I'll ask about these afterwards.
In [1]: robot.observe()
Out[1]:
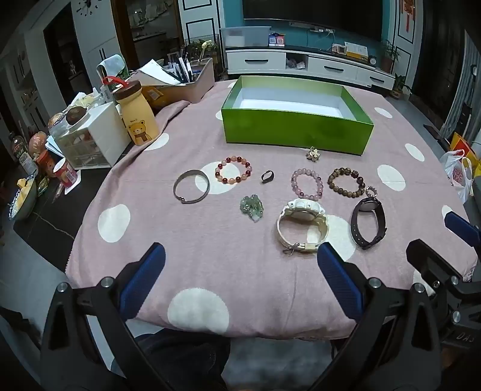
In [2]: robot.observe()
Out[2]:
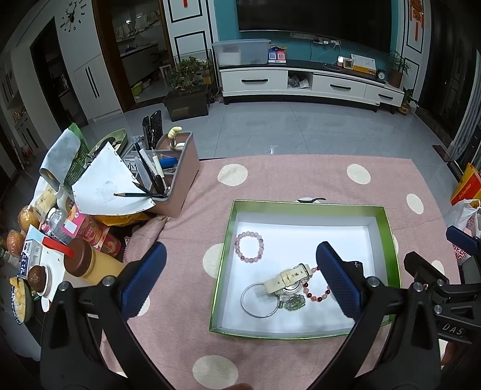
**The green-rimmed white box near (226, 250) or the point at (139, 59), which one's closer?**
green-rimmed white box near (226, 250)

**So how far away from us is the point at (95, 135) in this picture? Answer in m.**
1.694

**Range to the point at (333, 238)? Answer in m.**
0.307

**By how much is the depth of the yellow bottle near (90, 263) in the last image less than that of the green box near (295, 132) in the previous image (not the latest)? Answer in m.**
0.119

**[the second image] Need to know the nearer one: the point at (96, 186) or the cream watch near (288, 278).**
cream watch near (288, 278)

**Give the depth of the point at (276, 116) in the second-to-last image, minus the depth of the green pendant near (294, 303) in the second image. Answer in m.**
0.043

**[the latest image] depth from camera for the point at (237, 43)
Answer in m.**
1.179

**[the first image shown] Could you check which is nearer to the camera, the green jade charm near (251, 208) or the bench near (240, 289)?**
bench

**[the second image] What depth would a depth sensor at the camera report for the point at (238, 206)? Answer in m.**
0.307

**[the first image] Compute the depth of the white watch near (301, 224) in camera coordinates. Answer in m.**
0.229

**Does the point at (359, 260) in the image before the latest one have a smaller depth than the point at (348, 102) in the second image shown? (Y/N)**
Y.

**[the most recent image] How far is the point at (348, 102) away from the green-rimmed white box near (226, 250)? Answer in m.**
1.966

